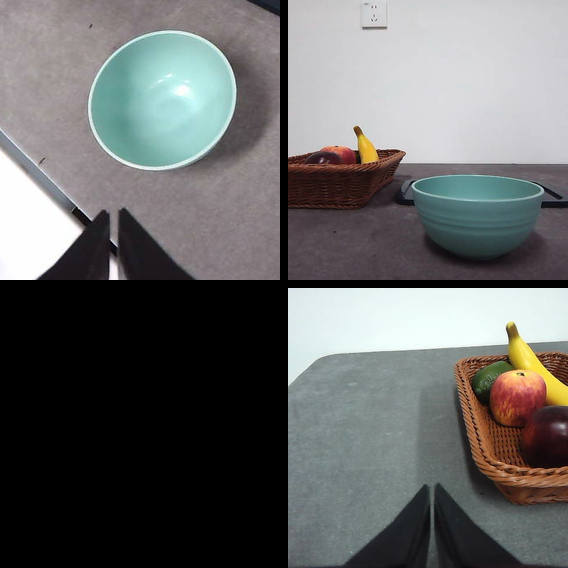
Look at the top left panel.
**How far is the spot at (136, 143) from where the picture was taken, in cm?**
33 cm.

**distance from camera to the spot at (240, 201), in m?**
0.31 m.

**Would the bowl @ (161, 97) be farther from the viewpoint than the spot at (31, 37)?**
No.

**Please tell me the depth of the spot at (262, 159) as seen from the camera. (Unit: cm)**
31 cm.

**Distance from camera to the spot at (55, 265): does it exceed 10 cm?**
No.

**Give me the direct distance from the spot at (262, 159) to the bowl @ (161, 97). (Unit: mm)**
104 mm.

